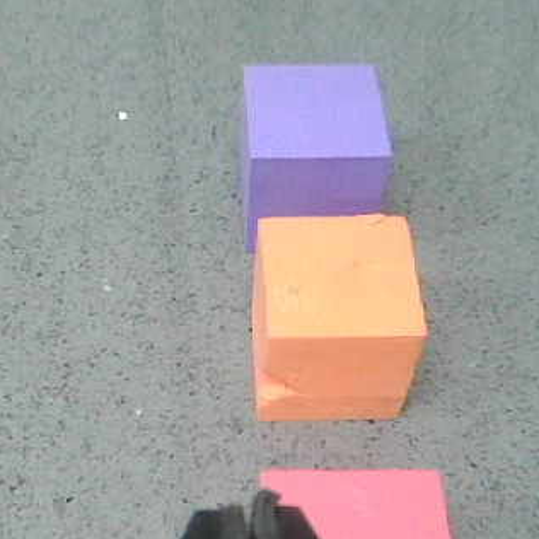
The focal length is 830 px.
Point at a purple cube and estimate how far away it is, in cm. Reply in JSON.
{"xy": [314, 127], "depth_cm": 36.5}
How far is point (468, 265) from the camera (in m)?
0.403
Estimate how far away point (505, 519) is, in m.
0.330
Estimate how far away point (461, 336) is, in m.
0.380
